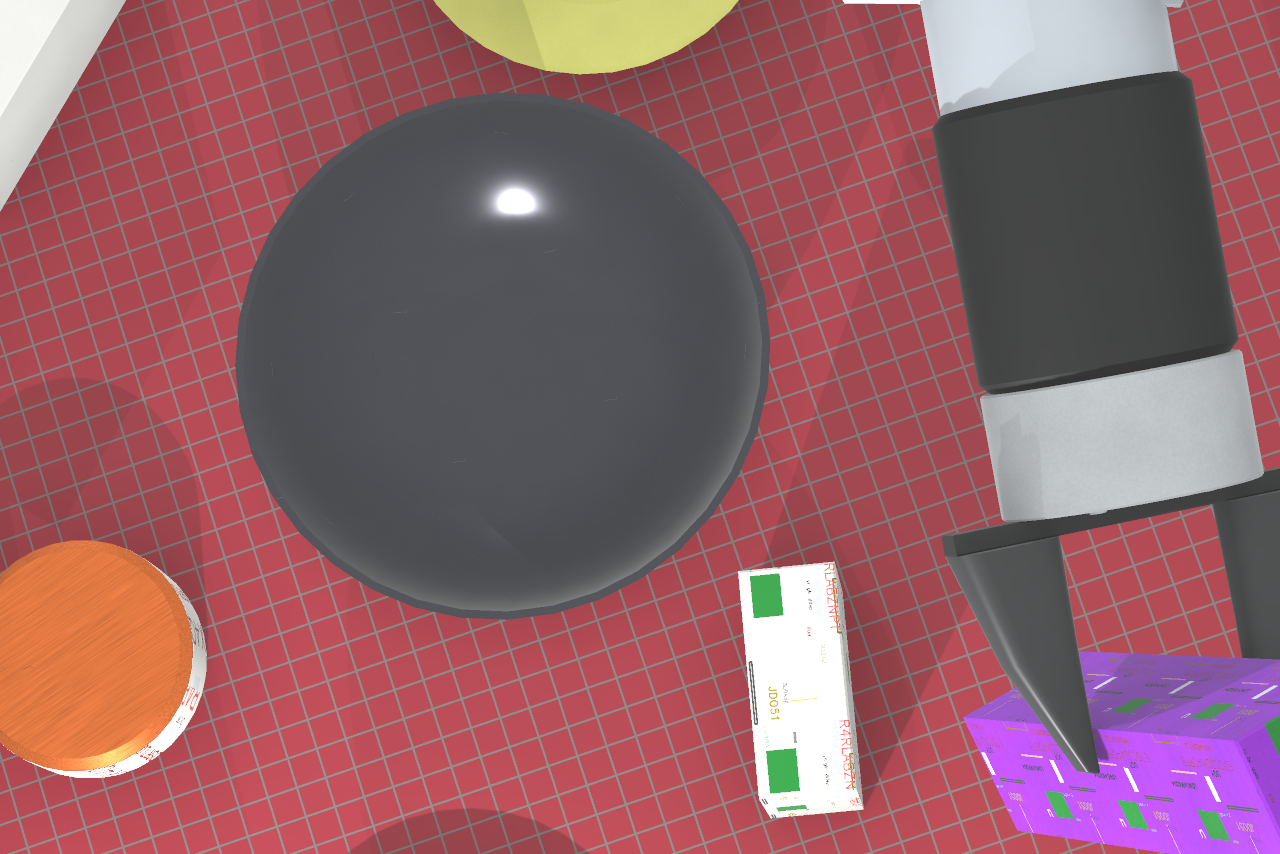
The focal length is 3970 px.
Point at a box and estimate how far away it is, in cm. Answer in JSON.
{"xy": [800, 690], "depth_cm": 138.1}
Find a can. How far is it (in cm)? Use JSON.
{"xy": [95, 659], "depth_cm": 144.5}
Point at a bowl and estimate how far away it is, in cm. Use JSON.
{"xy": [502, 356], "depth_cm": 148.5}
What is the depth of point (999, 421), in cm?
110.5
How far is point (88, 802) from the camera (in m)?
1.47
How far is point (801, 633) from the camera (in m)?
1.38
